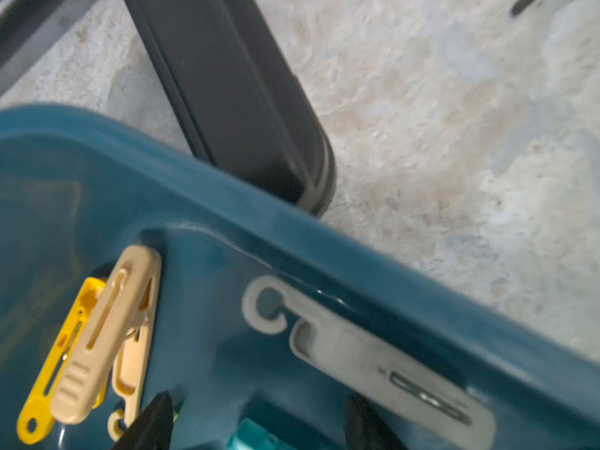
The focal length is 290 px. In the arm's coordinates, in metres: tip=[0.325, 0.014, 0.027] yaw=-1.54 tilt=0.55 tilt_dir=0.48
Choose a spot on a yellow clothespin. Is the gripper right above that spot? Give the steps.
Yellow clothespin: pixel (47, 390)
Where the gripper would land: (273, 393)
Gap right in the picture ≈ -0.079 m
Gap up in the picture ≈ 0.001 m
Picture right, in the arm's axes = (cos(yaw), sin(yaw)) = (cos(-1.54), sin(-1.54)) = (0.031, -1.000)
Picture up, in the arm's axes = (-sin(yaw), cos(yaw)) = (1.000, 0.031)
Move = gap right · picture right + gap up · picture up = -0.079 · (0.031, -1.000) + 0.001 · (1.000, 0.031) = (-0.001, 0.079) m
Goal = tip + move = (0.325, 0.014) + (-0.001, 0.079) = (0.324, 0.093) m
Length of the move = √((-0.001)² + 0.079²) = 0.079 m
Lined up (within 0.02 m)? 0.079 ≥ 0.02, so no
